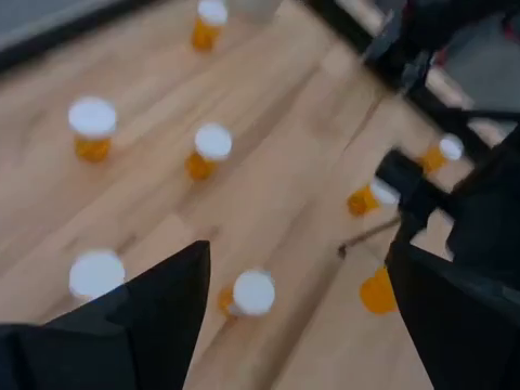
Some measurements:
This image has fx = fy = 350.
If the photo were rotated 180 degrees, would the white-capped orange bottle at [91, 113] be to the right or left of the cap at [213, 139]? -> right
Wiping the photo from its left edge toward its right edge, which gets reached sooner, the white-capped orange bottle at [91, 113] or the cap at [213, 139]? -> the white-capped orange bottle
